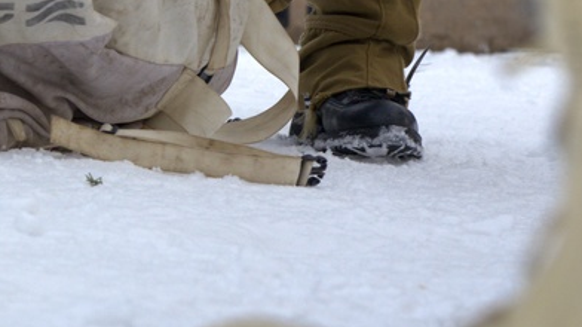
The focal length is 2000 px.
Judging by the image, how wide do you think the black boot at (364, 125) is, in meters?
0.099

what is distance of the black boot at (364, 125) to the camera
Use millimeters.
2859

